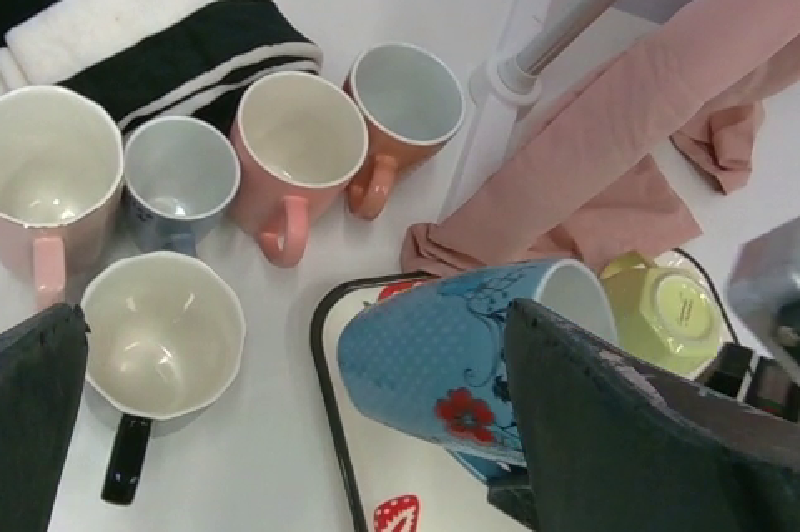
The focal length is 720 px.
Query: Would a robot that believes the blue mug near (421, 359) is further left than the black handle near (132, 438) in this view be mistaken?
A. no B. yes
Result: B
Query: To tow the black handle near (132, 438) closer to the centre of the photo, which side of it should the rope be tied to, left or right?
A. right B. left
Result: A
Query: If the robot's leftward approach in the camera view was meant to end in line with the blue mug near (421, 359), which error did it make, stopped short or overshot?
A. stopped short B. overshot
Result: B
